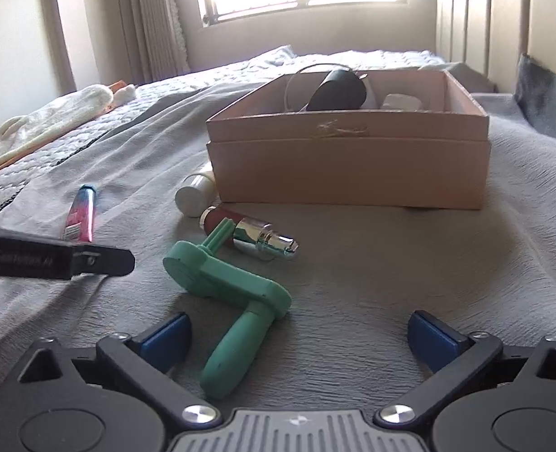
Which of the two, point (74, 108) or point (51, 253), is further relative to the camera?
point (74, 108)

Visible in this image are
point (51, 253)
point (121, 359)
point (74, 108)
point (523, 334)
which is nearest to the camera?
point (121, 359)

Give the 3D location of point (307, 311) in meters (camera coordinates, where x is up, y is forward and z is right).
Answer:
(-0.040, 0.154, 0.014)

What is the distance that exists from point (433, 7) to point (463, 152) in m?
2.11

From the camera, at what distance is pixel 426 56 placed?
0.98 m

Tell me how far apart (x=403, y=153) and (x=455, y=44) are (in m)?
0.83

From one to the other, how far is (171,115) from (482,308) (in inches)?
18.84

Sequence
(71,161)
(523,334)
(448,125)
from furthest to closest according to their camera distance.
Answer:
1. (71,161)
2. (448,125)
3. (523,334)

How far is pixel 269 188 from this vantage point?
24.9 centimetres

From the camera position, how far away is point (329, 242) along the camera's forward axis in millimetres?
202

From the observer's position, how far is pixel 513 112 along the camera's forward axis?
0.35m

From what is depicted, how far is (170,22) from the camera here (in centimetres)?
201.1

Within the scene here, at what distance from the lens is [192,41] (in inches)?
85.63

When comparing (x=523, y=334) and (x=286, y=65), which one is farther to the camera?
(x=286, y=65)

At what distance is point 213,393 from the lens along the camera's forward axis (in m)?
0.12

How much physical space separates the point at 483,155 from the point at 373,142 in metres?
0.07

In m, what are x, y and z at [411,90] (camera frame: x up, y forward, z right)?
(0.156, 0.340, 0.149)

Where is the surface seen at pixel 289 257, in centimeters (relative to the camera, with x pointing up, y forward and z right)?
(-1.7, 17.8, 0.6)

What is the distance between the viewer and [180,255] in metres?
0.16

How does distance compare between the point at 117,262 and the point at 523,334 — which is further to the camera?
the point at 117,262

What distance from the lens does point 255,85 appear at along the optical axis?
0.59m

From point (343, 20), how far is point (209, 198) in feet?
7.00

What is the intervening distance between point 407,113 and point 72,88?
2211 millimetres
